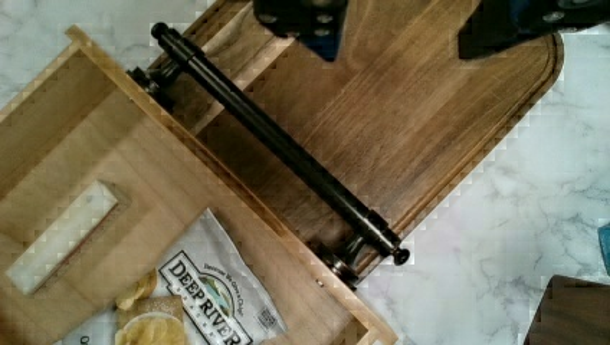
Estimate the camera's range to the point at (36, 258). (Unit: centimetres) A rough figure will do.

40 centimeters

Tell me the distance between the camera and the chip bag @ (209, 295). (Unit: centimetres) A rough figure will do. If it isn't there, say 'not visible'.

39 centimeters

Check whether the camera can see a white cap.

no

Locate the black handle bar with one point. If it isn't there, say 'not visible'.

(278, 144)

